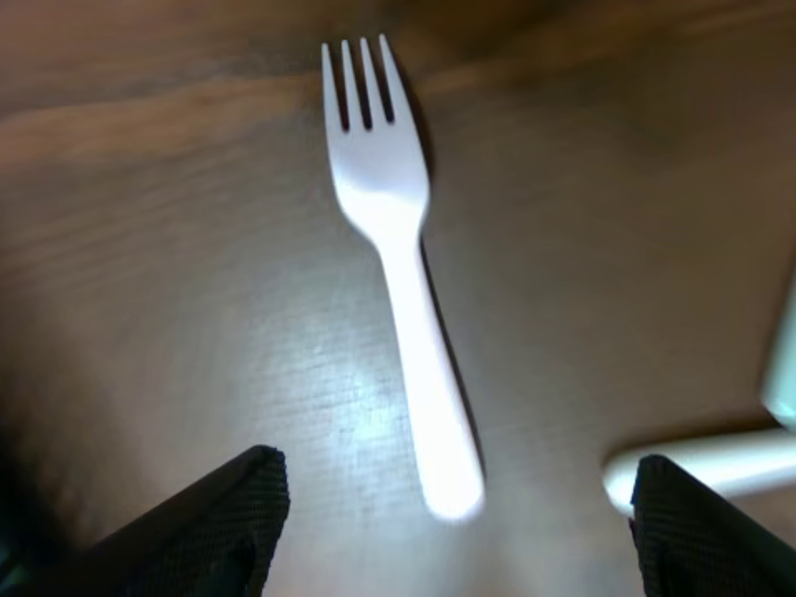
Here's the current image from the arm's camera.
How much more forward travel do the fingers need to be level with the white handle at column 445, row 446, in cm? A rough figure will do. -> 8 centimetres.
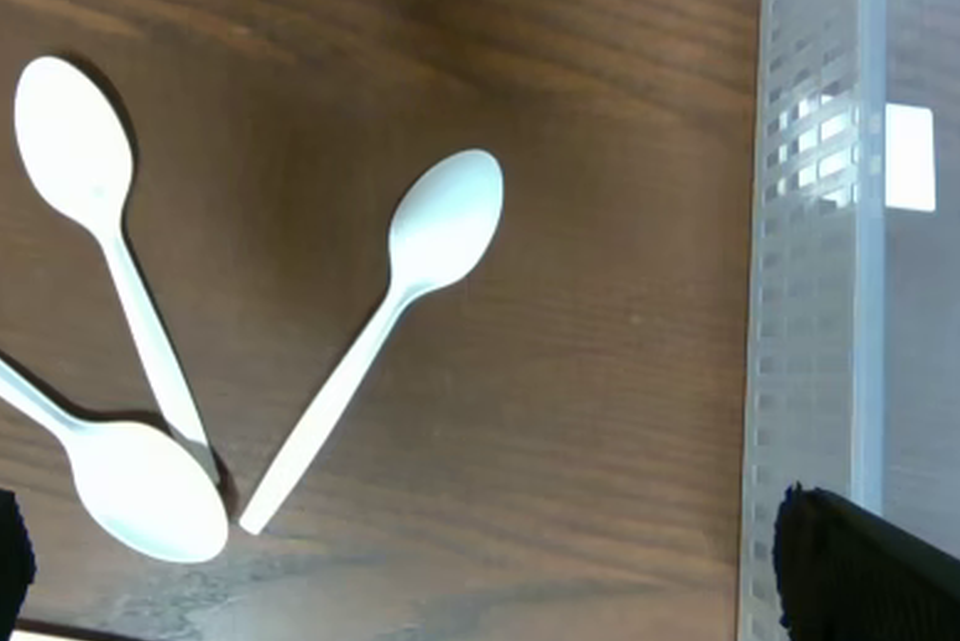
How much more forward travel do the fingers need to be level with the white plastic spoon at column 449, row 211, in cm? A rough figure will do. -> 22 centimetres.
